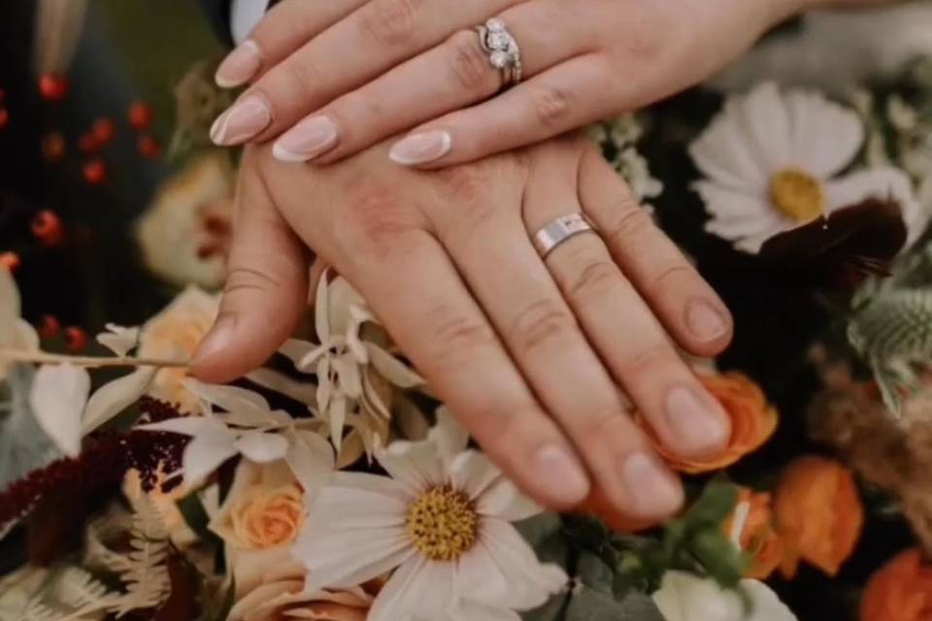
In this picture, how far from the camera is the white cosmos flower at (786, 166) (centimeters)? The depth is 54.5 cm.
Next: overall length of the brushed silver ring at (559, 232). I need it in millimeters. Around 18 mm long.
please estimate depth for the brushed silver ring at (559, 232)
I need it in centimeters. Close to 53.6 cm.
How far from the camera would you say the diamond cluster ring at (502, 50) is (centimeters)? I'd say 57.3 cm.
